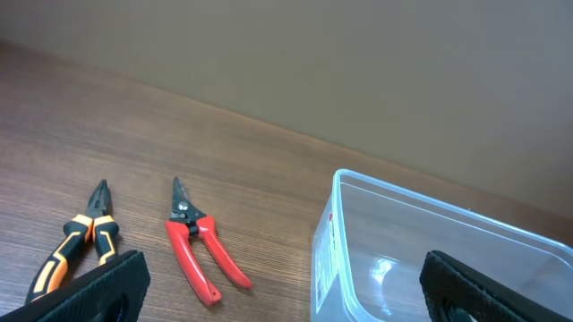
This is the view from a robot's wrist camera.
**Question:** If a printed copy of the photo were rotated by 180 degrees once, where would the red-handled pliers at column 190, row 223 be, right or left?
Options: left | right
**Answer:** right

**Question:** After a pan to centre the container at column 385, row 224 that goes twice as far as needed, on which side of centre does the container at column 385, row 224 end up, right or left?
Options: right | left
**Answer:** left

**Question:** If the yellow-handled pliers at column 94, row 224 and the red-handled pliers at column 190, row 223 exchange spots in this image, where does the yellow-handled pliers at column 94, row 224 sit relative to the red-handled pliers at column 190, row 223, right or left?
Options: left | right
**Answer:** right

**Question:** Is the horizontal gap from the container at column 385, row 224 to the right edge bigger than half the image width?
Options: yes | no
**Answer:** no

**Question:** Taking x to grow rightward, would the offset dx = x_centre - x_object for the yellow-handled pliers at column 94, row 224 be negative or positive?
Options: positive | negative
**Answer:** positive

